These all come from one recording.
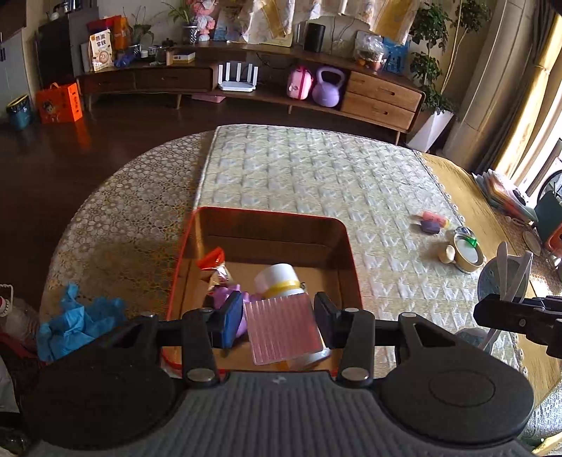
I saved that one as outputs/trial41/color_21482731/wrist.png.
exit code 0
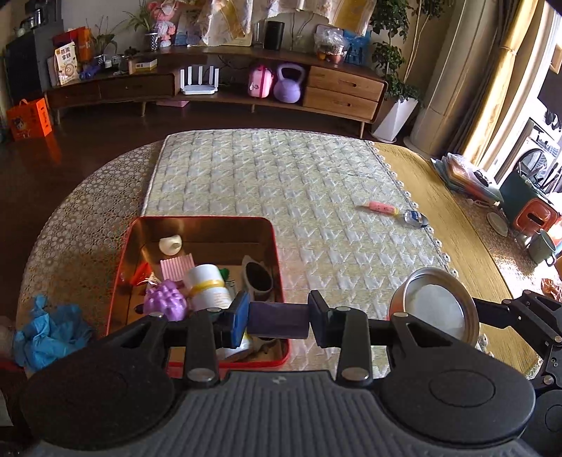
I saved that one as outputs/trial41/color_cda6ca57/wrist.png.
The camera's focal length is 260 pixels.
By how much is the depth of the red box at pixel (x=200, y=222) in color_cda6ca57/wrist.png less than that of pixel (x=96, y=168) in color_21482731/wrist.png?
0.810 m
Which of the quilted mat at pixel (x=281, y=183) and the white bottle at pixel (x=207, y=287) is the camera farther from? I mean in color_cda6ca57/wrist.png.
The quilted mat
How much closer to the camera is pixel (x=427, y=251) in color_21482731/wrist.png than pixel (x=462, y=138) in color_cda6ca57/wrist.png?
1.000 m
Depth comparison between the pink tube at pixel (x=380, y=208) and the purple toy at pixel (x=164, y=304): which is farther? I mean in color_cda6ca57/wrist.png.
The pink tube
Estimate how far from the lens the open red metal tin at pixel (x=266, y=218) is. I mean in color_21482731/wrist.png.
Approx. 0.309 m
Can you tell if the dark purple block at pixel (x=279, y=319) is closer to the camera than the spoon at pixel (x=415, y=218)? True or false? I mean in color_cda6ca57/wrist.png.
True
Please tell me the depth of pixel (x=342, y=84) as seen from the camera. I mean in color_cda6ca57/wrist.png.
Approx. 1.417 m
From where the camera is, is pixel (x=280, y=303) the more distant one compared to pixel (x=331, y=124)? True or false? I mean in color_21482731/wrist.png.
False
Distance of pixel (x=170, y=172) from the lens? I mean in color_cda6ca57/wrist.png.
Approx. 0.453 m
